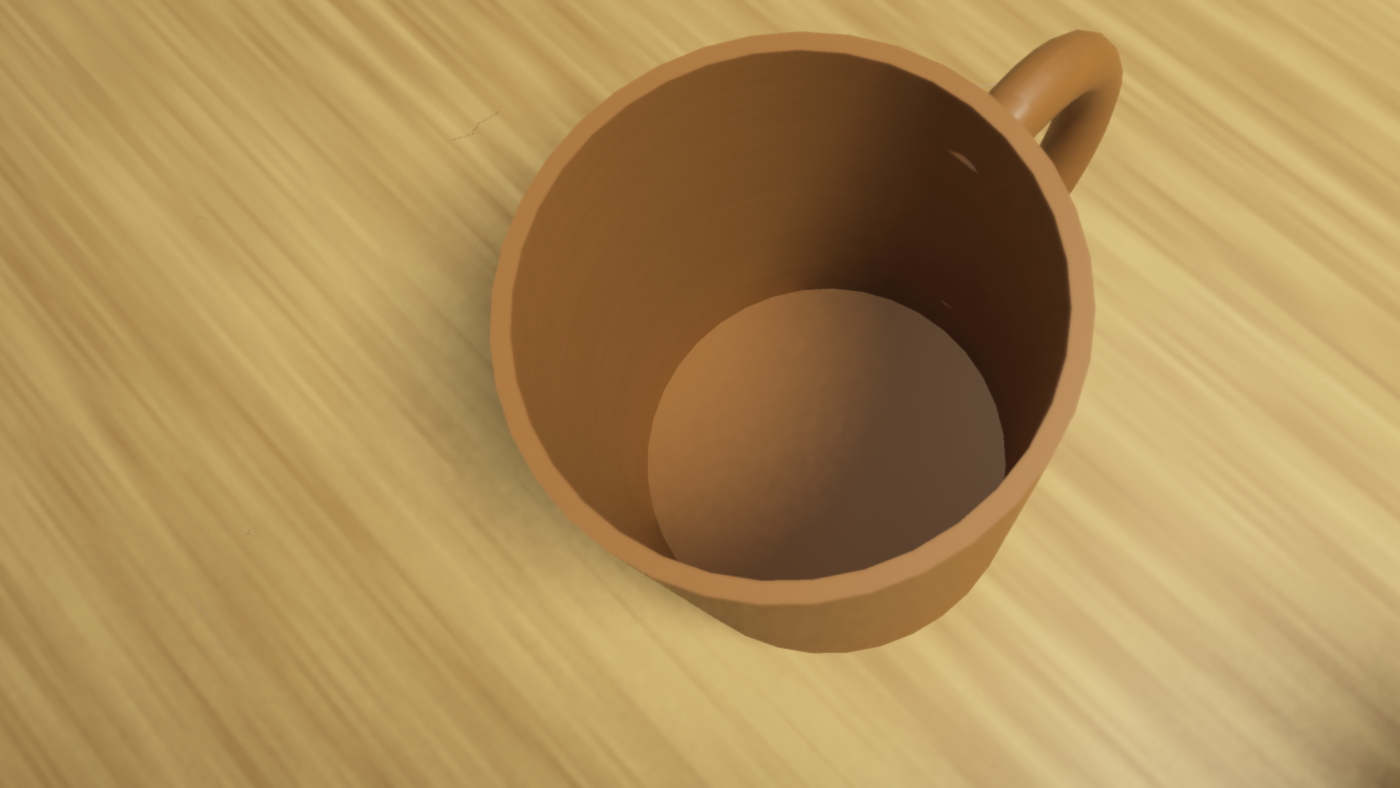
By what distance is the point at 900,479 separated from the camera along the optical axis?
25.5cm

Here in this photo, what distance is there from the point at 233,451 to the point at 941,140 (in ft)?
0.610

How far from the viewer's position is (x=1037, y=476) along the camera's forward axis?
0.502 feet

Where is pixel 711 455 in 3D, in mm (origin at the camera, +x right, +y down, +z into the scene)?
(2, 13, 263)

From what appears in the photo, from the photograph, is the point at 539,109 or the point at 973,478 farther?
the point at 539,109

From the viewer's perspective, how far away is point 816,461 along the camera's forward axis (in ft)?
0.849

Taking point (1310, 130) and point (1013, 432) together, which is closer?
point (1013, 432)

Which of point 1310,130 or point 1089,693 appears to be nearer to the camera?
point 1089,693

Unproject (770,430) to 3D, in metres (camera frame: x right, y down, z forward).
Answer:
(0.015, 0.008, 0.262)

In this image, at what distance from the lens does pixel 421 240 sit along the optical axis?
0.292 m

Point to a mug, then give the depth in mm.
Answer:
[807,323], 267 mm

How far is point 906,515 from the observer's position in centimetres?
25.3

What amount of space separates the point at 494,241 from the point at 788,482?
9.3cm

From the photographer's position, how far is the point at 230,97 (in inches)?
12.28

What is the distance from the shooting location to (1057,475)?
0.254 m

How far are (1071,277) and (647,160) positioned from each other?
0.229 ft

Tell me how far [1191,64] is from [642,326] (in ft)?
0.467

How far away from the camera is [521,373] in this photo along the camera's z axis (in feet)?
0.562
